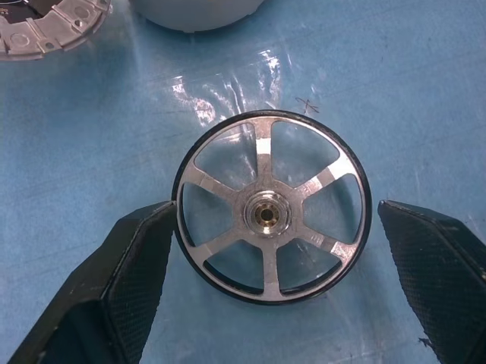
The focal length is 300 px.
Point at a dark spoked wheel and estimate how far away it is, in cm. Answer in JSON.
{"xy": [267, 210], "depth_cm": 11.4}
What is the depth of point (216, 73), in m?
0.151
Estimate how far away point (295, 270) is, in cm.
13.5
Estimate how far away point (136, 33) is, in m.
0.158
